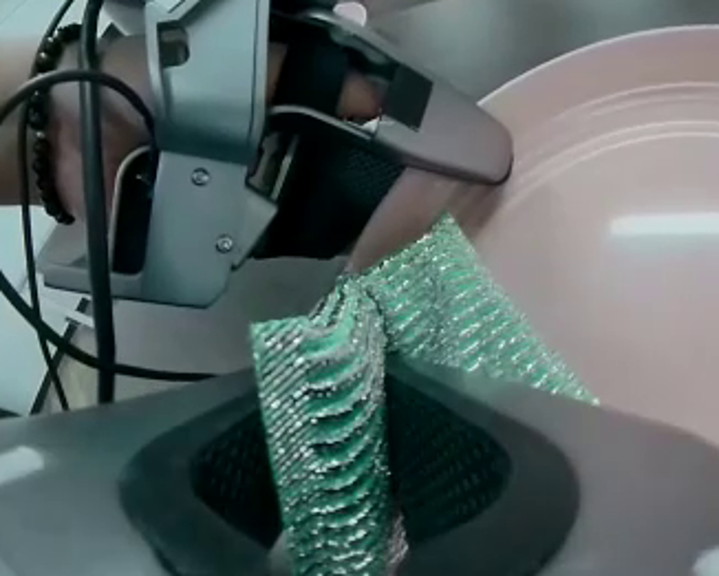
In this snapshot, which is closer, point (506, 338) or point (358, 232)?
point (506, 338)

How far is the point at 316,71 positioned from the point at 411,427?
0.376ft

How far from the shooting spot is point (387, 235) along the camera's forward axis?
147mm

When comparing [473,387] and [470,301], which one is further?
[470,301]

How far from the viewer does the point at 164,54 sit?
7.8 centimetres

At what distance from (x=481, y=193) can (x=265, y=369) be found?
0.401ft

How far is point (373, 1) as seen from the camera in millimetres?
343

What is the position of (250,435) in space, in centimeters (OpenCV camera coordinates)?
(-2.2, 3.1, 6.8)

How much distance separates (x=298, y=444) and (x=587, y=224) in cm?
12.6

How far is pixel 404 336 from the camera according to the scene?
102 millimetres

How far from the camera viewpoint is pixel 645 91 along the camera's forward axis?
103 millimetres

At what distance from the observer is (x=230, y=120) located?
0.088 meters

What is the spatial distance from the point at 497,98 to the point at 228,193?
120 mm

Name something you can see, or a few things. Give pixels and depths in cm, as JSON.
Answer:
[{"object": "green sparkly cloth", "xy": [358, 371], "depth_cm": 7.3}]

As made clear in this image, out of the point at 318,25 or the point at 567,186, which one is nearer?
the point at 318,25

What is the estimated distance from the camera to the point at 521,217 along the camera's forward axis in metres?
0.133

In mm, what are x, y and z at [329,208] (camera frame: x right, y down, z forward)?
(-13, -34, 144)

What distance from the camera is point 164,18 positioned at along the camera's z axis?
0.071 meters
